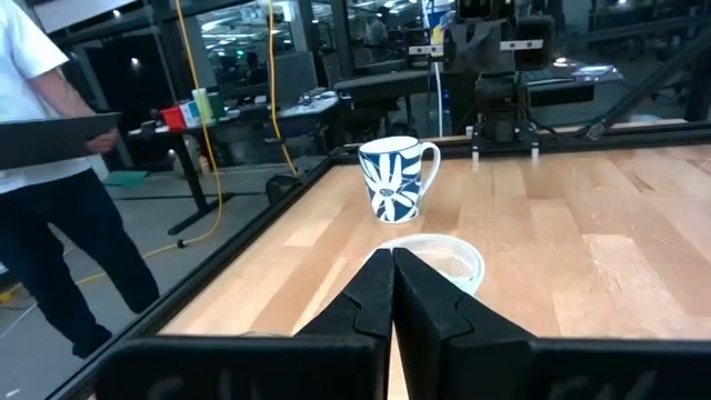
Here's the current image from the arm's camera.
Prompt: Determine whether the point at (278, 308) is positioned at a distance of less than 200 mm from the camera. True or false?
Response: false

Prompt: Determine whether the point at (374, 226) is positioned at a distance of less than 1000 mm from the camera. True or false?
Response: true

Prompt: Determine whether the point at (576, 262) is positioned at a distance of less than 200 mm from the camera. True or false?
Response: false

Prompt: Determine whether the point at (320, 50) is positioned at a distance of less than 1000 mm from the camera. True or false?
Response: false

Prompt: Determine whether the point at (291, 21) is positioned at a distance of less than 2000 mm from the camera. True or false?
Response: false

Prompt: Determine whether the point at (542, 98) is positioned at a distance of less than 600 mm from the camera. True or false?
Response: false

